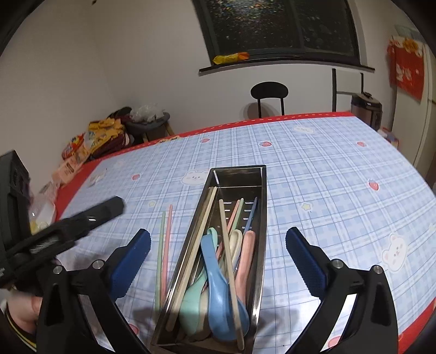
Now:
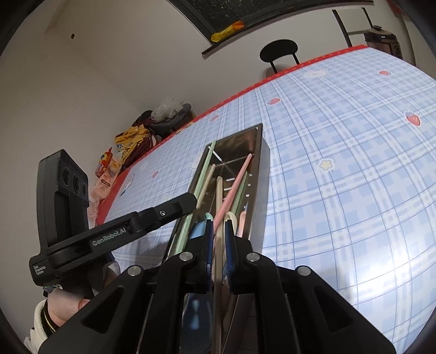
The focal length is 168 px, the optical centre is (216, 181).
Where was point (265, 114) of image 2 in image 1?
[257, 154]
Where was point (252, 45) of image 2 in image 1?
[246, 78]
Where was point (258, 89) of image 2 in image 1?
[251, 127]
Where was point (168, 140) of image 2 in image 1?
[150, 145]
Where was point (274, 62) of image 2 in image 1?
[261, 100]
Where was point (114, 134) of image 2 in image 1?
[89, 120]
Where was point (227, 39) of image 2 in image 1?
[228, 65]
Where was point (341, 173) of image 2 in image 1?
[316, 214]
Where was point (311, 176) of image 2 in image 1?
[295, 213]
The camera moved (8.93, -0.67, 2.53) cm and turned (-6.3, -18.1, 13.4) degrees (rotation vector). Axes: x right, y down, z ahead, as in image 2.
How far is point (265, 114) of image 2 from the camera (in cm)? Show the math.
Match in image 1: (257, 154)
Lens distortion: too large to triangulate
Depth by eye ≈ 29.3 cm
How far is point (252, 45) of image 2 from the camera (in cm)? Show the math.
Match in image 1: (246, 78)
Lens distortion: too large to triangulate
Depth by eye ≈ 83.1 cm
